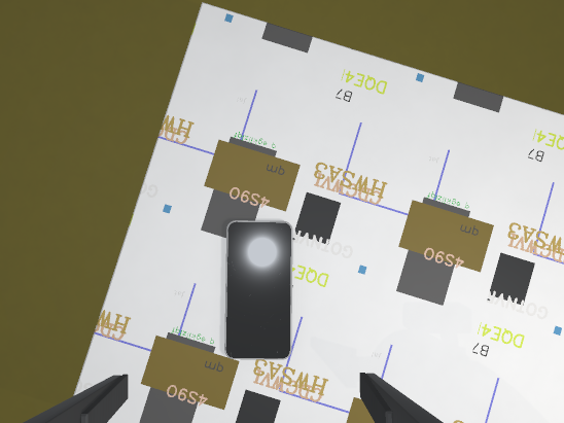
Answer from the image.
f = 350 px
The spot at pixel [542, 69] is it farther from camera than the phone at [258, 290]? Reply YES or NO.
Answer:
YES.
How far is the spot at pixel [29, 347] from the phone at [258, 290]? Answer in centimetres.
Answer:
127.0 centimetres or so.
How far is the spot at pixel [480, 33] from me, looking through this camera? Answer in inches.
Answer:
Depth: 54.6 inches.
